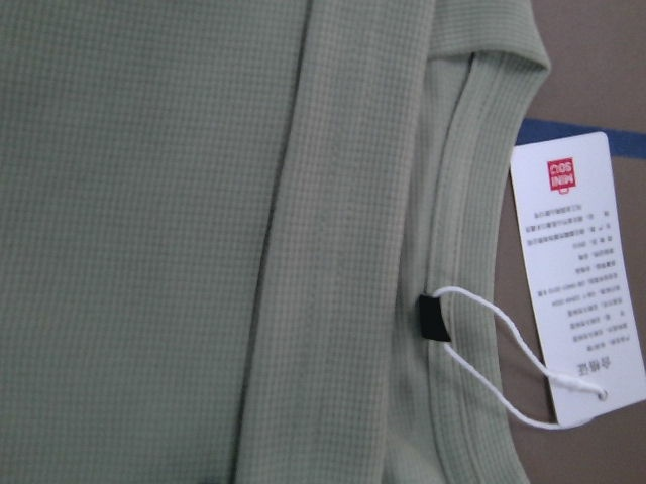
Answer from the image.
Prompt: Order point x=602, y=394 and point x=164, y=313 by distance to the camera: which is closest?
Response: Point x=164, y=313.

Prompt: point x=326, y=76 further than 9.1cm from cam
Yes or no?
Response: Yes.

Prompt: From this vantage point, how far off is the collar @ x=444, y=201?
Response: 15.1cm.

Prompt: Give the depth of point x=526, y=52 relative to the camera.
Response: 15.3cm.

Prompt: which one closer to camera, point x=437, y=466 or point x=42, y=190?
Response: Point x=42, y=190.

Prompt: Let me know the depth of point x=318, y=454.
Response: 14.4cm.

